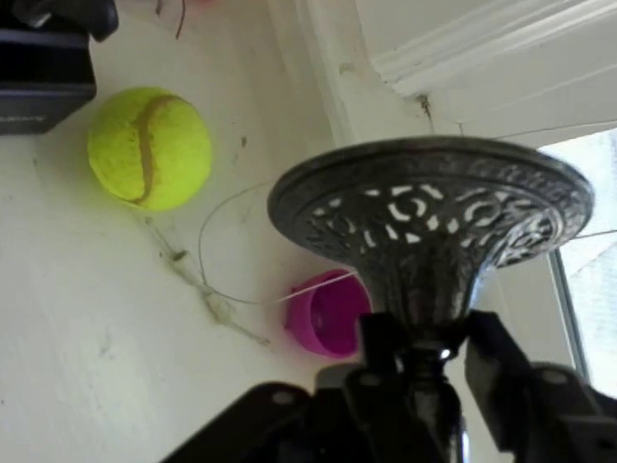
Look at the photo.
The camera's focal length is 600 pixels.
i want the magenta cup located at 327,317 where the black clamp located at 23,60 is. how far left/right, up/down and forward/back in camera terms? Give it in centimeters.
12.4 cm to the left, 11.8 cm up, 17.9 cm back
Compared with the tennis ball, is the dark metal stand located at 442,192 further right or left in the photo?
Right
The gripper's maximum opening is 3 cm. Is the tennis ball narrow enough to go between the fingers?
No
